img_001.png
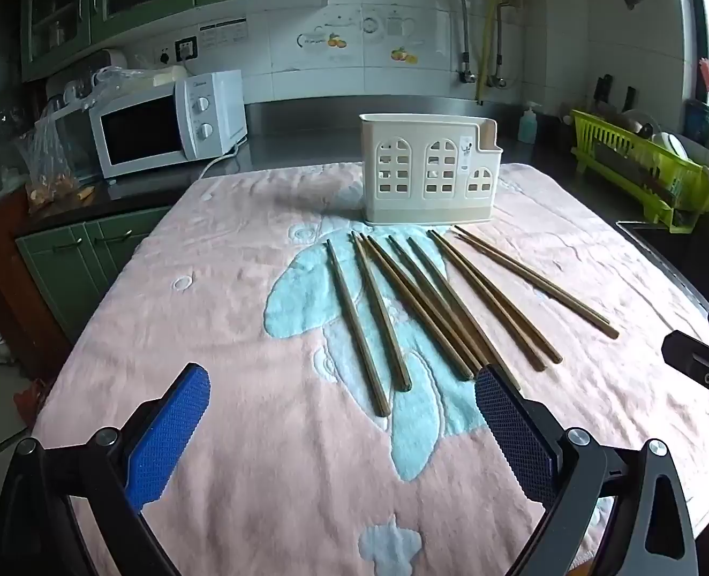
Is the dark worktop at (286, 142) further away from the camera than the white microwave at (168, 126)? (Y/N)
Y

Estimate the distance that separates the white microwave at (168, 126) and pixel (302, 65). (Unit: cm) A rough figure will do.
About 53 centimeters

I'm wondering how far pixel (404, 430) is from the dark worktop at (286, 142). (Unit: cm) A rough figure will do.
About 93 centimeters

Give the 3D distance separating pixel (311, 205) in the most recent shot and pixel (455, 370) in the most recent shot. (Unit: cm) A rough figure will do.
About 35 centimeters

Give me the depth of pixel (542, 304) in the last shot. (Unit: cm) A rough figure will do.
About 31 centimeters

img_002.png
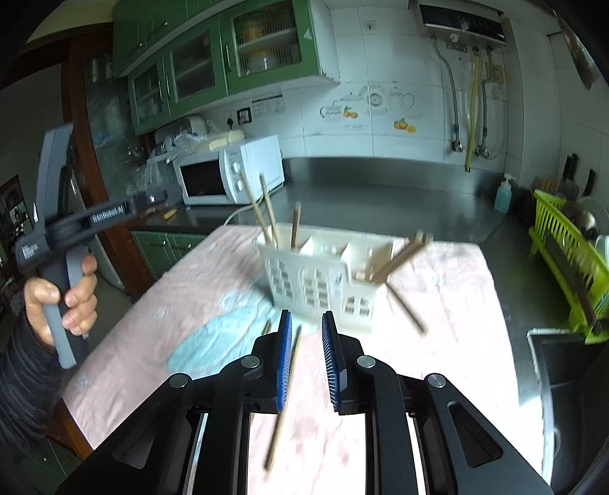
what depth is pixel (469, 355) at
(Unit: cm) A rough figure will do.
About 27 centimeters

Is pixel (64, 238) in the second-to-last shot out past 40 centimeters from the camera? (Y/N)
Y

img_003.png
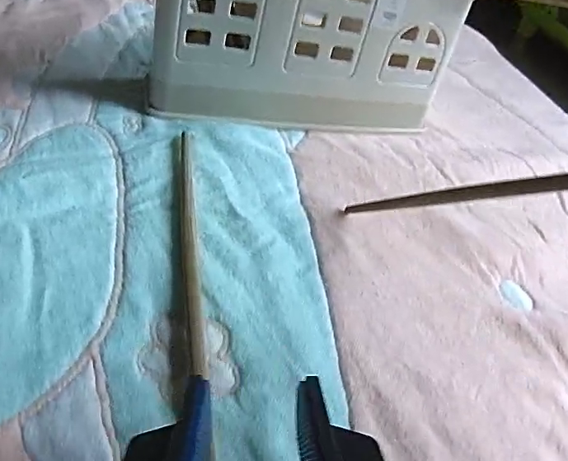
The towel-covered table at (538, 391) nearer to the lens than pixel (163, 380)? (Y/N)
N

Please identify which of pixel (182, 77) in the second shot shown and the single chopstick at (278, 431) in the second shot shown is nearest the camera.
The single chopstick at (278, 431) in the second shot shown

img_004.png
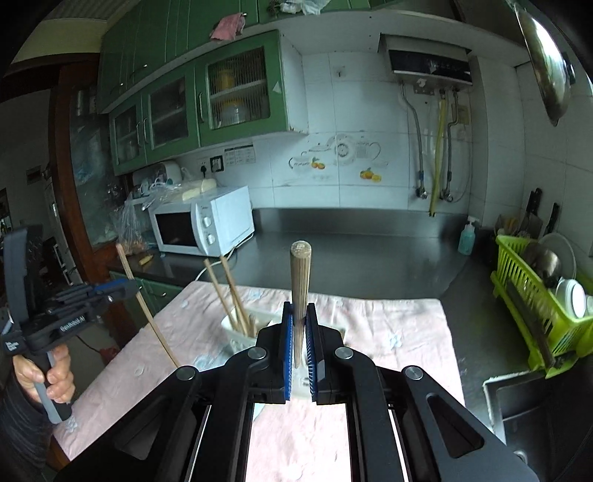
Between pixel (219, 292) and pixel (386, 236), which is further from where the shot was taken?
Pixel (386, 236)

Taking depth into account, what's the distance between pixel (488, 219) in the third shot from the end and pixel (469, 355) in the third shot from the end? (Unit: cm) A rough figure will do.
About 62 centimeters

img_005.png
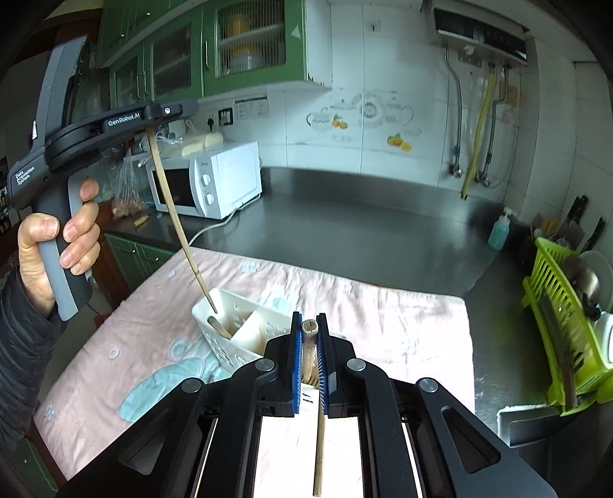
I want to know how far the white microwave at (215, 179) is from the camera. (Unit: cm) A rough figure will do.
About 72 centimeters

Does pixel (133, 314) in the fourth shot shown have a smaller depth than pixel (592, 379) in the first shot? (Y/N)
N

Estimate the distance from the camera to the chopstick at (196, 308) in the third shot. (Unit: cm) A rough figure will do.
About 20 centimeters

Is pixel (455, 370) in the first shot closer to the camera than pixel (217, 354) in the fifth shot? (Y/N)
Y

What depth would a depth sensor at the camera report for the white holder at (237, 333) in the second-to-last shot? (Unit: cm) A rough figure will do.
About 33 centimeters

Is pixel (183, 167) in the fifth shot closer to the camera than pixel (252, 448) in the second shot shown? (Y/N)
N

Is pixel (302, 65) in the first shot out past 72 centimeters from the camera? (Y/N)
Y

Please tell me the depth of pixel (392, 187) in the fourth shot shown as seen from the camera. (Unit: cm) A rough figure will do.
About 94 centimeters

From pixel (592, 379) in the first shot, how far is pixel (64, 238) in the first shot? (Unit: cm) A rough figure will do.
About 117 centimeters

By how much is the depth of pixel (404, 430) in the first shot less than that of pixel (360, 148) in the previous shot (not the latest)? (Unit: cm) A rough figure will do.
70 centimeters

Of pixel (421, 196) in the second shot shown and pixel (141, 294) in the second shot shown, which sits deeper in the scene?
Pixel (141, 294) in the second shot shown

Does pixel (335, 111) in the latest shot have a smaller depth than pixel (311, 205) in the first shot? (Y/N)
N

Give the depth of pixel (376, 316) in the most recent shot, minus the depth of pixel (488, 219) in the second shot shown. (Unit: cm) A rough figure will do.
-20 centimeters

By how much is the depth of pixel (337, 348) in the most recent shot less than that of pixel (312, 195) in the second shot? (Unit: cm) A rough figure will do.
83 centimeters

